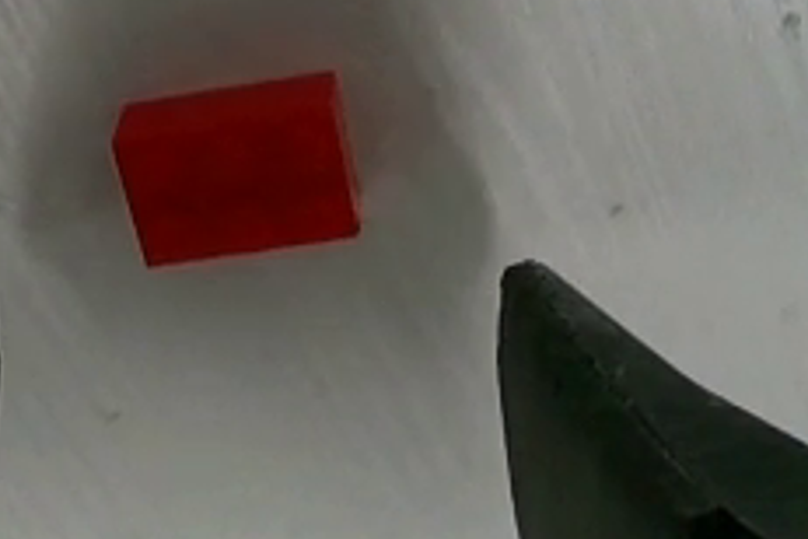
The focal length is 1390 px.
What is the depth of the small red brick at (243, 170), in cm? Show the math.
Actual size ~ 2.4 cm
Endpoints: (122, 189), (347, 154)
Size in the image = sqrt((347 - 122)**2 + (189 - 154)**2) = 228 px
Depth = focal length * actual size / size in the image = 1390 * 2.4 / 228 = 14.6 cm
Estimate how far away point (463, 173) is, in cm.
15.4
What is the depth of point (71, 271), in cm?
16.2
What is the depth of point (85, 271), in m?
0.16
